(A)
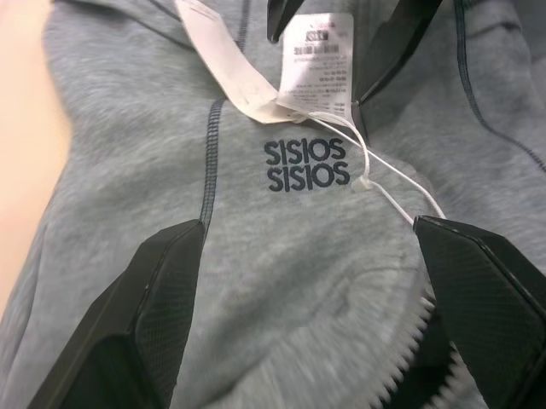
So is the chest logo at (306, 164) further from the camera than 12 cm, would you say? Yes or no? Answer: Yes.
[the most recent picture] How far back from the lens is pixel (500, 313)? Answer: Approximately 6.5 cm.
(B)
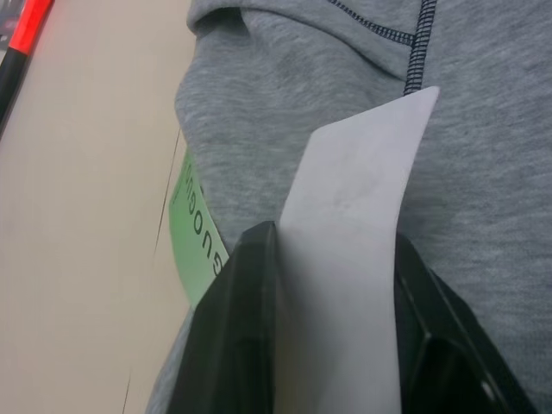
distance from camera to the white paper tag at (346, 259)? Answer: Approximately 7.7 cm.
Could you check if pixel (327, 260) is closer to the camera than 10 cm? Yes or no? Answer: Yes.
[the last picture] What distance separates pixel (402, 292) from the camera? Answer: Approximately 6.4 cm.
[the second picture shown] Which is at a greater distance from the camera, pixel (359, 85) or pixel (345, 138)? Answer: Pixel (359, 85).
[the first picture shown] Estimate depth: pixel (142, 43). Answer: Approximately 20.9 cm.
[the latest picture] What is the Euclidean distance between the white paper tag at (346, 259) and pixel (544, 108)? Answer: Approximately 7.3 cm.
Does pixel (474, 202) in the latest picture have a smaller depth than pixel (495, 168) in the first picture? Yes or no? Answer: Yes.
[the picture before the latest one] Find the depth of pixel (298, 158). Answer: Approximately 16.6 cm.
